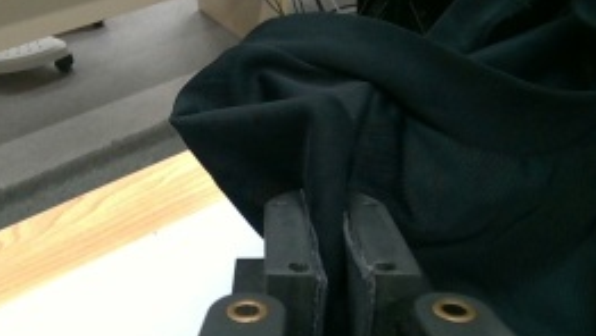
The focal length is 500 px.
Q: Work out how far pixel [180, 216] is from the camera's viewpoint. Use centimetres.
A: 40.4cm
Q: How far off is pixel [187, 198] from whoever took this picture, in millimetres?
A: 421mm
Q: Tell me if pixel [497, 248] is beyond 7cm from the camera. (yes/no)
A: yes
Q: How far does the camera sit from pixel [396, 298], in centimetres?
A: 7.8cm
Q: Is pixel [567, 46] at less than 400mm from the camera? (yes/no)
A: yes
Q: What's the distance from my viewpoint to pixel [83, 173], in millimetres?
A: 1330mm
